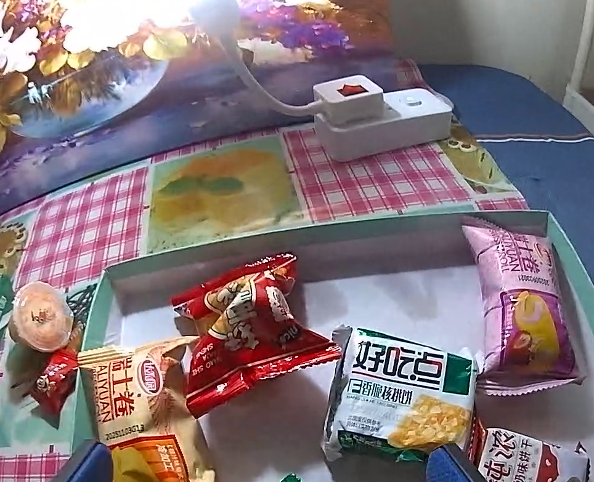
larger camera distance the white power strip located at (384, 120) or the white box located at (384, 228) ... white power strip
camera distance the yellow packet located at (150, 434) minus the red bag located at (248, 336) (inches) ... -1.1
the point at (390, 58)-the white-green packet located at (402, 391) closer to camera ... white-green packet located at (402, 391)
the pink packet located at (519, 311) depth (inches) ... 6.3
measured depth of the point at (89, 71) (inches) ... 11.2
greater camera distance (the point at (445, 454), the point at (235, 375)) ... point at (235, 375)
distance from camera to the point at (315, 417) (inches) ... 6.7
